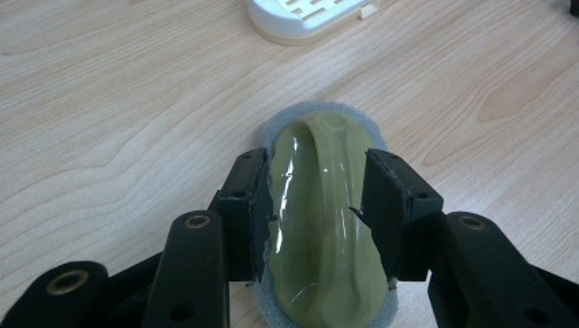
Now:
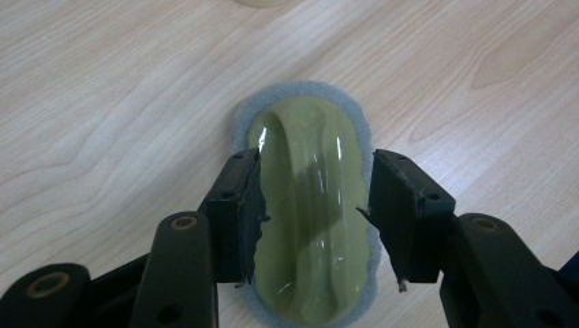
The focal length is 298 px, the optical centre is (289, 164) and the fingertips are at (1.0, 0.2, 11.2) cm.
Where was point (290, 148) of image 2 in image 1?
[318, 155]
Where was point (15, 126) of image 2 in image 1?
[62, 130]
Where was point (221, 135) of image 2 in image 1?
[248, 149]
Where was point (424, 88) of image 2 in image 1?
[434, 118]
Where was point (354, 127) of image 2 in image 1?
[373, 141]
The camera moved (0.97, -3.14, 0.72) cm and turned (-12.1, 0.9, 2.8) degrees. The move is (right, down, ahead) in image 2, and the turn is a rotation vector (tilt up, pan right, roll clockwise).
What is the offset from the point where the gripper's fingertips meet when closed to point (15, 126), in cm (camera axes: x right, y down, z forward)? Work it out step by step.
Match in image 1: (62, 130)
Lens distortion: small
Without the rotation = (62, 130) rotated by (12.1, -0.9, -2.8) degrees = (41, 75)
Parallax in y = 75 - 126 = -51 px
Pixels from centre = 75 - 164 = -89 px
Depth = (focal length × move down - pixels from centre × move ahead) / parallax = (298 × (-3.14) - (-89) × 0.72) / (-51) = (-935.72 - (-64.08)) / (-51) = -871.64 / (-51) = 17.1 cm
Right of the camera ≈ -15.9 cm
Down from the camera ≈ -2.2 cm
Offset = (right, down, depth) - fingertips = (-15.9, -2.2, 17.1) - (1.0, 0.2, 11.2) = (-16.9, -2.4, 5.9) cm
Between the fingers? no
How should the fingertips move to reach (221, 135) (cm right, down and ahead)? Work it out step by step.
Match in image 1: (248, 149)
Lens distortion: small
Without the rotation = (248, 149) rotated by (12.1, -0.9, -2.8) degrees = (239, 86)
Parallax in y = 86 - 135 = -49 px
Pixels from centre = 86 - 164 = -78 px
Depth = (focal length × move down - pixels from centre × move ahead) / parallax = (298 × (-3.14) - (-78) × 0.72) / (-49) = (-935.72 - (-56.16)) / (-49) = -879.56 / (-49) = 18.0 cm
Right of the camera = (x - centre x) × depth / focal length = (221 - 289) × 18.0 / 298 = -4.1 cm
Down from the camera = (y - centre y) × depth / focal length = (135 - 164) × 18.0 / 298 = -1.8 cm
Offset = (right, down, depth) - fingertips = (-4.1, -1.8, 18.0) - (1.0, 0.2, 11.2) = (-5.1, -2.0, 6.8) cm
Between the fingers? no
